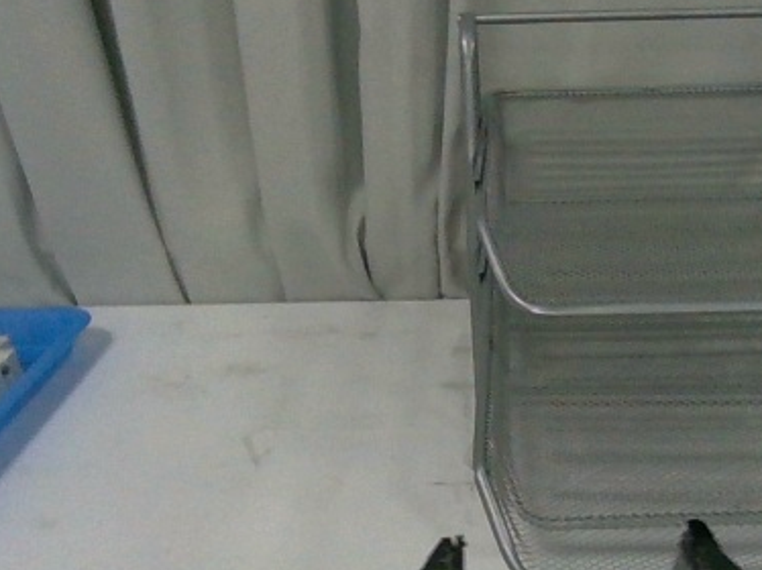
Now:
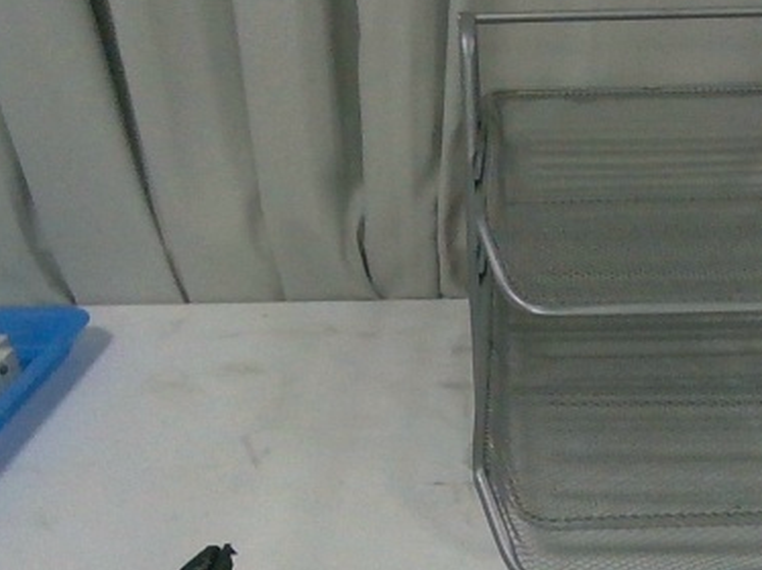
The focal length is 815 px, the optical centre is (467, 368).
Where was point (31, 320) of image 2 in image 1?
[33, 321]
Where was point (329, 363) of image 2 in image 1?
[329, 363]
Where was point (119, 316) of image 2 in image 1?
[120, 317]
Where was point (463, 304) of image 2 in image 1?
[464, 304]
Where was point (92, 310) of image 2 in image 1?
[94, 311]
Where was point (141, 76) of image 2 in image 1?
[142, 77]
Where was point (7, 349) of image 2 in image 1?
[8, 350]
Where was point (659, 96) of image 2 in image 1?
[659, 97]
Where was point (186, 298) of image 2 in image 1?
[187, 299]
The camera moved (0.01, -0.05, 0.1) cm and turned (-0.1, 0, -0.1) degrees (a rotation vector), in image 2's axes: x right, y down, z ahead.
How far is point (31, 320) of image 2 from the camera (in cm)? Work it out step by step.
Same point in image 1: (33, 321)
Lens distortion: small
With the camera's turn undone = (33, 321) rotated by (0.1, 0, 0.1) degrees = (33, 319)
Shift in x = 33 − 31 = 2 px, too small to triangulate
Depth ≈ 70.2 cm
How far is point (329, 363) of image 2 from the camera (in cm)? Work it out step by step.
Same point in image 1: (329, 363)
Lens distortion: small
With the camera's turn undone = (329, 363) rotated by (0.1, 0, 0.1) degrees = (329, 361)
Shift in y = 361 − 363 = -2 px, too small to triangulate
Depth ≈ 66.5 cm
